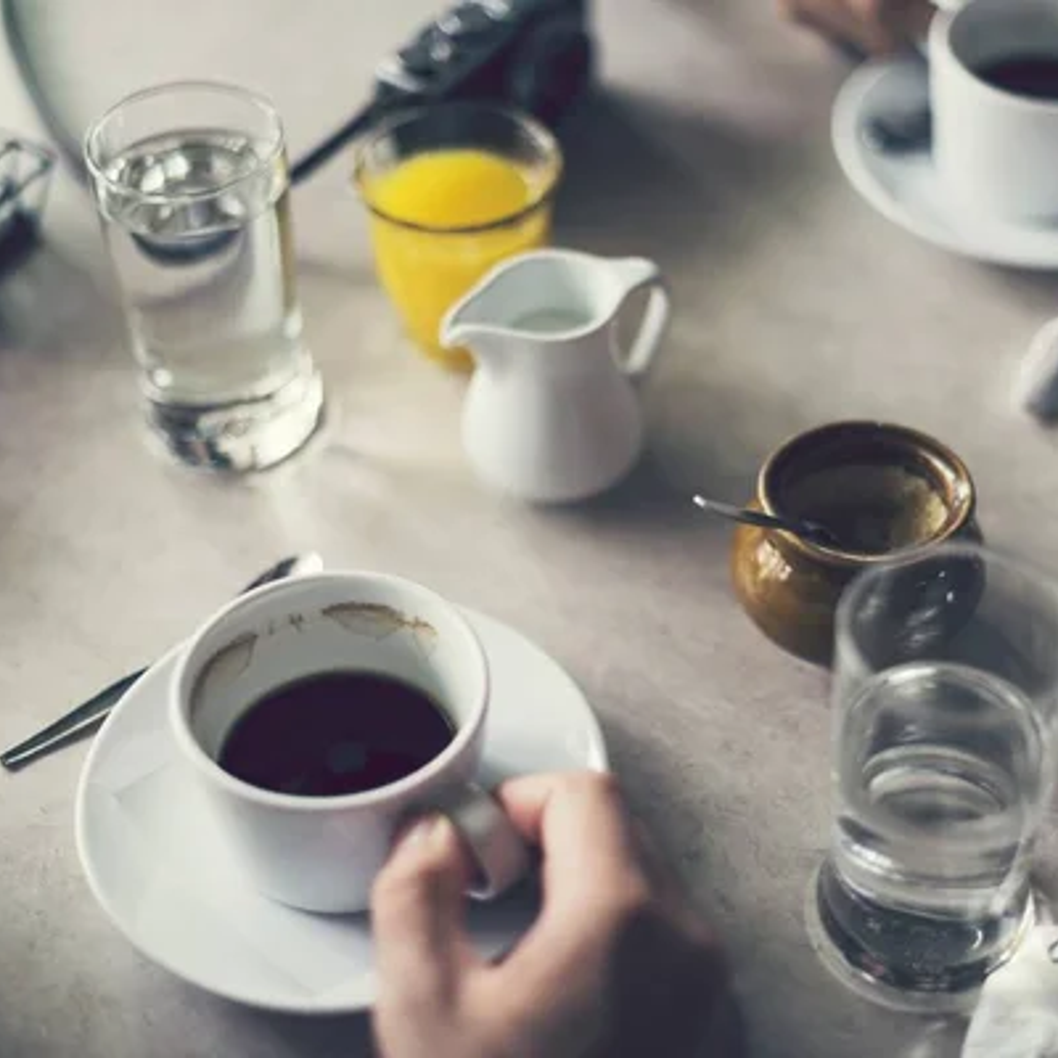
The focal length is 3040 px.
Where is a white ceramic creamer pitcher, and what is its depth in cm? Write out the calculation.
Location: (556, 371)
Edges: (535, 501), (572, 252)
Span in pixels = √((572 − 535)² + (501 − 252)²) = 252 px
Physical span ≈ 7.9 cm
Depth = focal length × physical span ÷ span in pixels = 3040 × 7.9 ÷ 252 = 95.3 cm
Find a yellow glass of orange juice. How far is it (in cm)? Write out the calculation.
Location: (453, 204)
Edges: (406, 329), (493, 104)
Span in pixels = √((493 − 406)² + (329 − 104)²) = 241 px
Physical span ≈ 8.2 cm
Depth = focal length × physical span ÷ span in pixels = 3040 × 8.2 ÷ 241 = 103.4 cm
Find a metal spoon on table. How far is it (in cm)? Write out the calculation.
Location: (117, 689)
Edges: (9, 768), (313, 551)
Span in pixels = √((313 − 9)² + (768 − 551)²) = 374 px
Physical span ≈ 11.1 cm
Depth = focal length × physical span ÷ span in pixels = 3040 × 11.1 ÷ 374 = 90.2 cm
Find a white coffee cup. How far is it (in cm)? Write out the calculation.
Location: (339, 644)
Edges: (257, 588), (480, 897)
Span in pixels = √((480 − 257)² + (897 − 588)²) = 381 px
Physical span ≈ 10.4 cm
Depth = focal length × physical span ÷ span in pixels = 3040 × 10.4 ÷ 381 = 83.0 cm
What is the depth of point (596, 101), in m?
1.14
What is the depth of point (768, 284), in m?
1.06
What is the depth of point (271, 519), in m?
0.97
